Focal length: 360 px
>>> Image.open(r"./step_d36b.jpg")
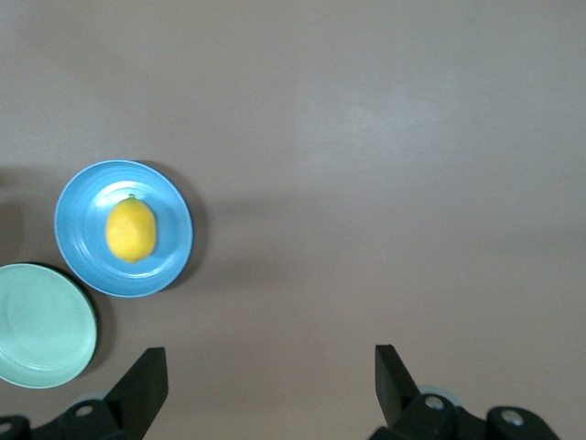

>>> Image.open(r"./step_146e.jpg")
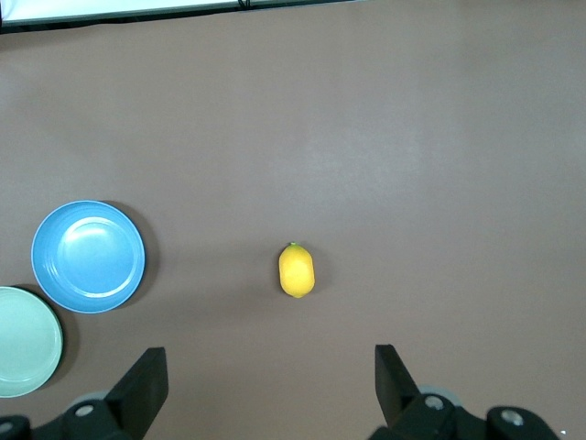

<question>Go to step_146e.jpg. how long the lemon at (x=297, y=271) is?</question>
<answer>0.091 metres</answer>
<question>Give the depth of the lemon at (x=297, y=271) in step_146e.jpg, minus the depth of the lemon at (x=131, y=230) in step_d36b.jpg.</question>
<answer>0.107 metres</answer>
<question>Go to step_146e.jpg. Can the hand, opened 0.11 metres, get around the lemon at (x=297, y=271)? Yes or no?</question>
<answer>yes</answer>
